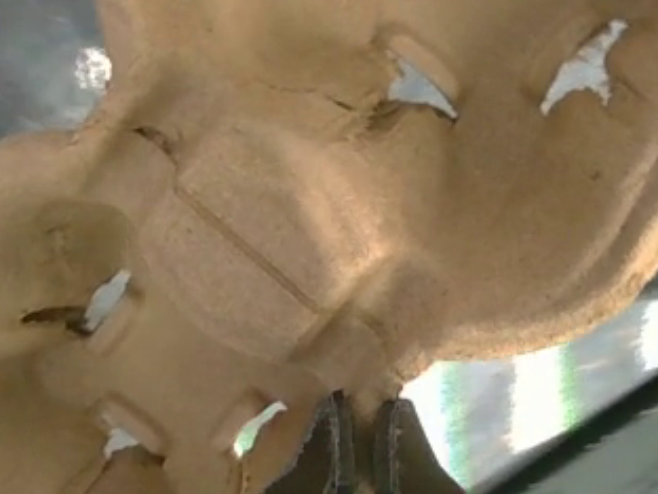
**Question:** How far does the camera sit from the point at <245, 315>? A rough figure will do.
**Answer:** 6 inches.

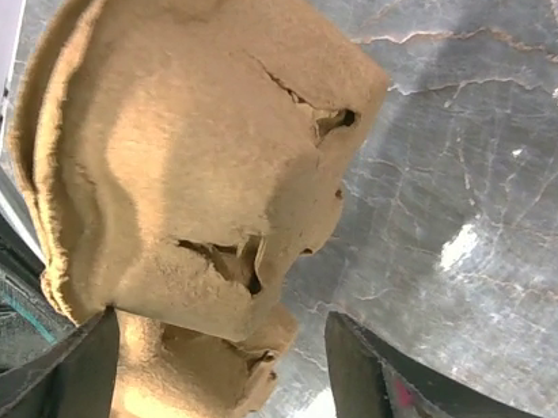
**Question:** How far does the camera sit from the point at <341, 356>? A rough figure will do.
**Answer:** 5 inches.

